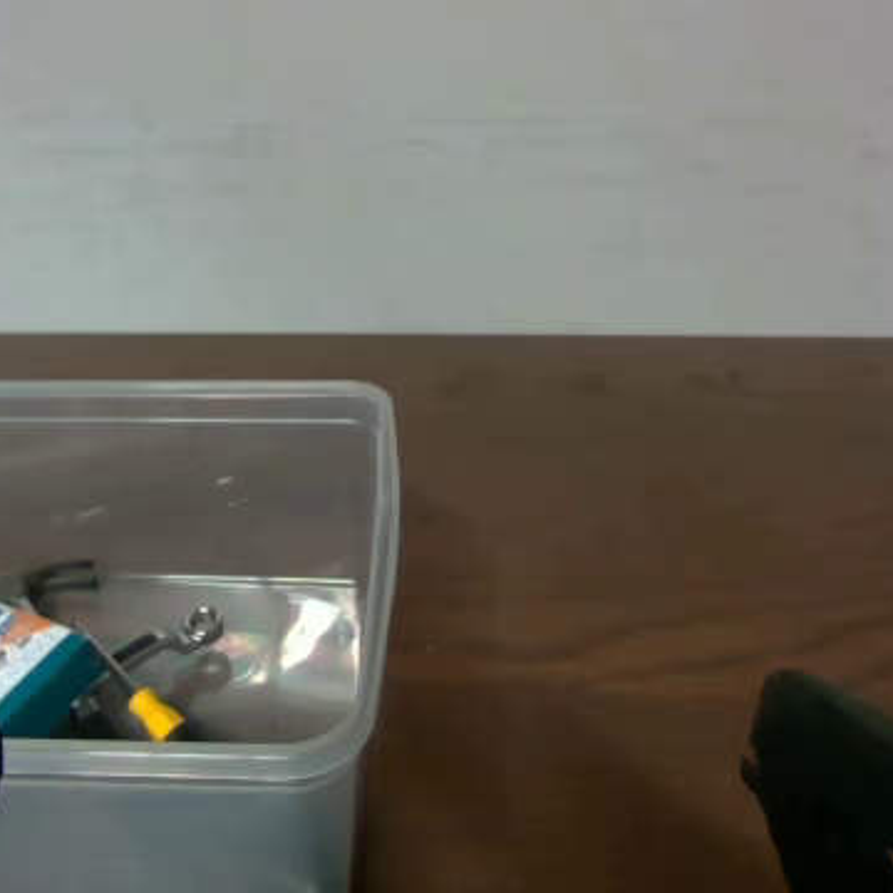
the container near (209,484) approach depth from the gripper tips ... 9.7 in
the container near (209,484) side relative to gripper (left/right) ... Left
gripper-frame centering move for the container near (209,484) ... 2.7 in to the left, then 3.7 in down
